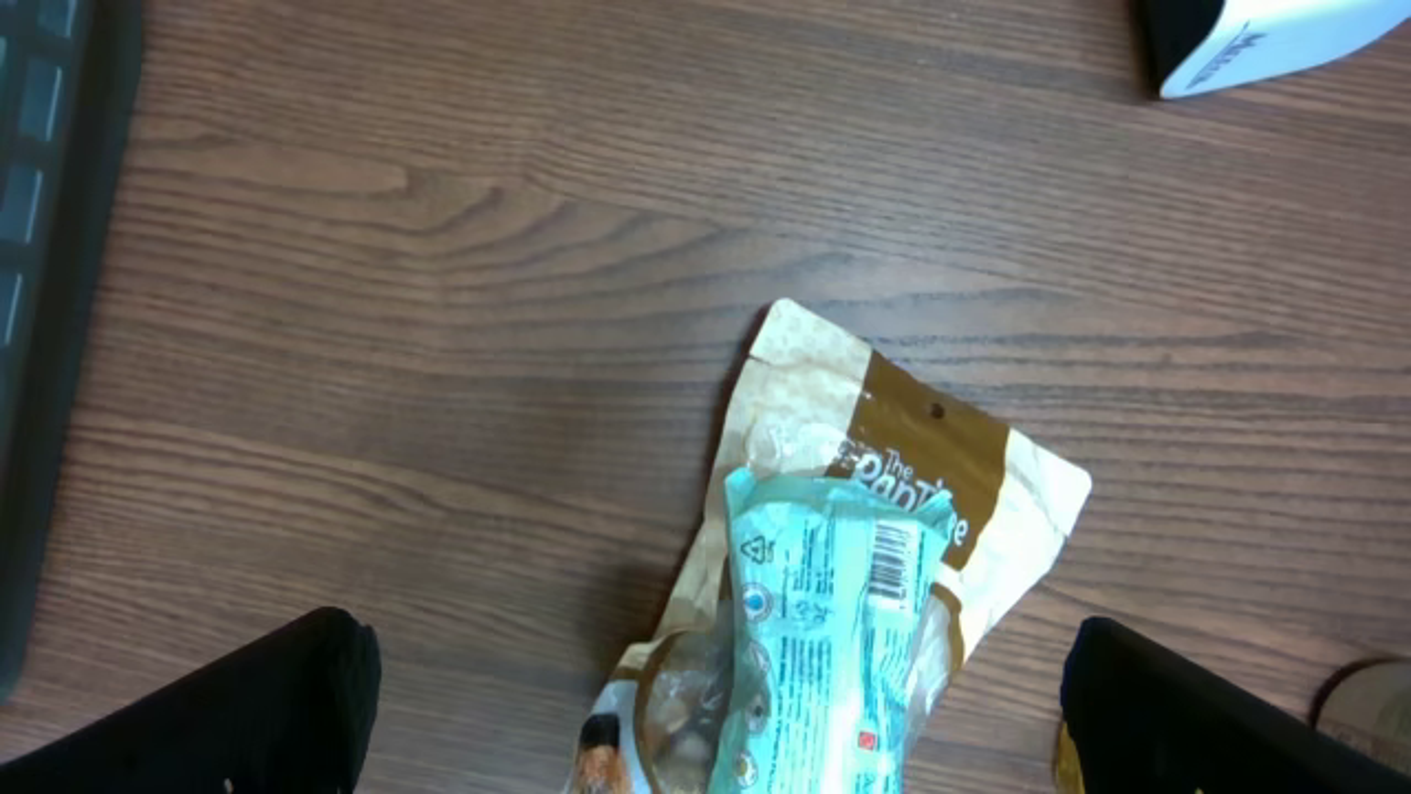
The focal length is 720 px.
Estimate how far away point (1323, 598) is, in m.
0.30
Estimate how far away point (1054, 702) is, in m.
0.30
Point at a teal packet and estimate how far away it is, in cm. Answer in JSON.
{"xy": [834, 552], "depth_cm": 24.3}
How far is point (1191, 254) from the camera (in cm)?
29.6
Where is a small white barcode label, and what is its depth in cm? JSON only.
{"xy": [894, 543], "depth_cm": 24.4}
